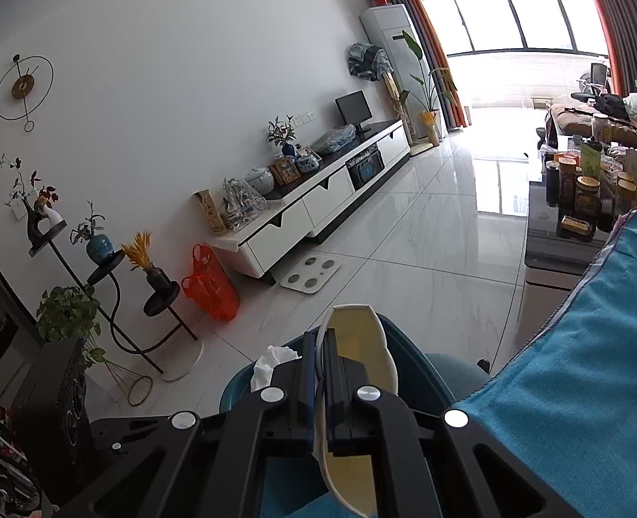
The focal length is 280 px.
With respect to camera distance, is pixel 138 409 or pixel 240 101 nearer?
pixel 138 409

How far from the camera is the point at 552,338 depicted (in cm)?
13.2

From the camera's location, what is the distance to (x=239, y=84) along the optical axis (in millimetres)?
1661

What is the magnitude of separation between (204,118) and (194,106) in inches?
4.46

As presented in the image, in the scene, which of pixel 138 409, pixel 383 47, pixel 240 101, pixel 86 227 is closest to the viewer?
pixel 86 227

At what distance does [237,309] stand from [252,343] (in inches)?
13.02

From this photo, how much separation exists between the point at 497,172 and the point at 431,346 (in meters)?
1.686

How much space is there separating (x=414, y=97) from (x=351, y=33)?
1.013 metres

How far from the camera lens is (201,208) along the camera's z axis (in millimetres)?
1639

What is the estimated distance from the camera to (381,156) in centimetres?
222.2

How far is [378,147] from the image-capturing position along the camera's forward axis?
2.192 m

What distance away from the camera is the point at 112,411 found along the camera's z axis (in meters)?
1.216

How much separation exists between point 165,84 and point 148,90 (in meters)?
0.122

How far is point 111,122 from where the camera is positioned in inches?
45.45

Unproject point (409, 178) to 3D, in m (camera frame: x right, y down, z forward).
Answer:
(0.776, -0.695, 2.267)

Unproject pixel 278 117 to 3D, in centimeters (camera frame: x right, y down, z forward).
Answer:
(-29.2, -104.4, 187.7)

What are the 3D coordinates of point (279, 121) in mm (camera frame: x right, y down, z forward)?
(-279, -1000, 1871)

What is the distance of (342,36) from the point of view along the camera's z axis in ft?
7.461

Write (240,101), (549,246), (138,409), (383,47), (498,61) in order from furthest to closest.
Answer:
(498,61) > (383,47) > (240,101) > (138,409) > (549,246)

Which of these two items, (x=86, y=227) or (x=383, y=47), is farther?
(x=383, y=47)

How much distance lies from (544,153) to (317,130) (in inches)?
69.57

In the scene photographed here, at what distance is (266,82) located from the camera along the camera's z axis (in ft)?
5.925
